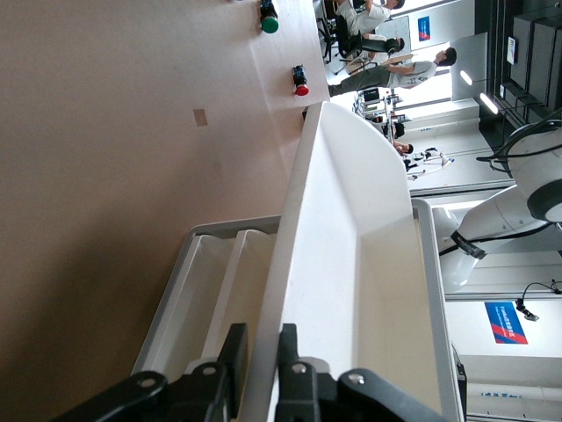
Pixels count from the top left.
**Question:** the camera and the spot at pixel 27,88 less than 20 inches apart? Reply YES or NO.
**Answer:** YES

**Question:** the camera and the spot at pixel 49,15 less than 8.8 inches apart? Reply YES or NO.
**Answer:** NO

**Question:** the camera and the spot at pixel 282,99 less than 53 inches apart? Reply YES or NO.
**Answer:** YES

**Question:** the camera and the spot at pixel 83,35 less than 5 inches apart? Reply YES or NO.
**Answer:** NO

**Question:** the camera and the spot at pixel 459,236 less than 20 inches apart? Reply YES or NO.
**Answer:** NO

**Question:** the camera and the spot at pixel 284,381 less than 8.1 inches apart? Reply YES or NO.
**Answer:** YES

